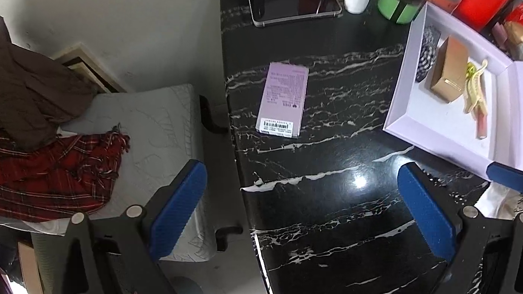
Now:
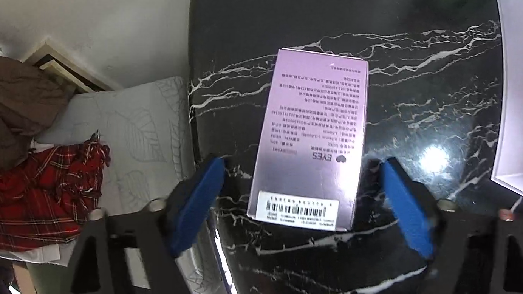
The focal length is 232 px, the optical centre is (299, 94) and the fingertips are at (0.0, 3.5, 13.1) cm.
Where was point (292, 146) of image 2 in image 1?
[275, 100]
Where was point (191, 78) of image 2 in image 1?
[226, 75]
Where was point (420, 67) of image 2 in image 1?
[338, 72]
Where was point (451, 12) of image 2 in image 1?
[366, 42]
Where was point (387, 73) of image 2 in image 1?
[320, 75]
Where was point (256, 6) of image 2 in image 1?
[258, 41]
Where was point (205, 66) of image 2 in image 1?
[234, 70]
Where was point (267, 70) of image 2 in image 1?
[264, 72]
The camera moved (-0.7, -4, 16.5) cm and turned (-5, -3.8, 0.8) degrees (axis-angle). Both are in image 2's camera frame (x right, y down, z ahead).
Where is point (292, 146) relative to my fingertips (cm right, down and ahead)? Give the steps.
Match in image 1: (275, 100)
Lens distortion: small
With the camera's turn undone = (275, 100) rotated by (5, 3.8, -0.8) degrees = (290, 80)
Shift in y = 80 - 146 = -66 px
Pixels from centre = 80 - 94 = -14 px
Depth = (focal length * move down - pixels from centre * move ahead) / shift = (232 * (-4) - (-14) * 16.5) / (-66) = (-928 - (-231)) / (-66) = -697 / (-66) = 10.6 cm
Right of the camera = (x - centre x) * depth / focal length = (292 - 299) * 10.6 / 232 = -0.3 cm
Down from the camera = (y - centre y) * depth / focal length = (146 - 94) * 10.6 / 232 = 2.4 cm
From the fingertips = (right, down, depth) - fingertips = (-0.3, 2.4, 10.6) - (0.0, 3.5, 13.1) = (-0.3, -1.1, -2.5) cm
Between the fingers? maybe
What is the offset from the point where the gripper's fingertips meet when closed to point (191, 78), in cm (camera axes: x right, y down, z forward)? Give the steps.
Match in image 1: (226, 75)
Lens distortion: too large to triangulate
Depth ≈ 13.8 cm
Right of the camera ≈ -7.0 cm
Down from the camera ≈ -1.0 cm
From the fingertips = (right, down, depth) - fingertips = (-7.0, -1.0, 13.8) - (0.0, 3.5, 13.1) = (-7.0, -4.5, 0.7) cm
Between the fingers? no
